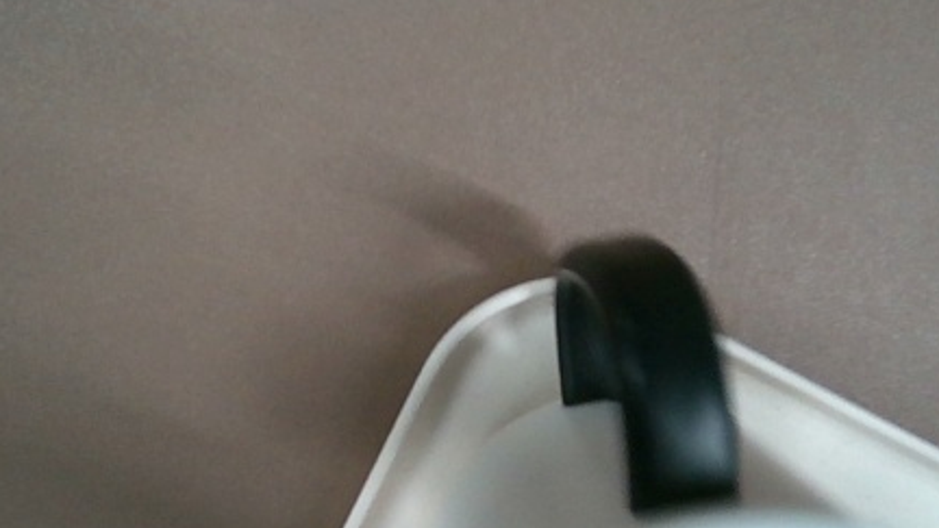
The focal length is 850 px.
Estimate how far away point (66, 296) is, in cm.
17.1
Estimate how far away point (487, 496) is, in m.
0.160
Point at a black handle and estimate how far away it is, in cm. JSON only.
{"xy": [650, 366], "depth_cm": 10.9}
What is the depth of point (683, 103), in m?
0.176
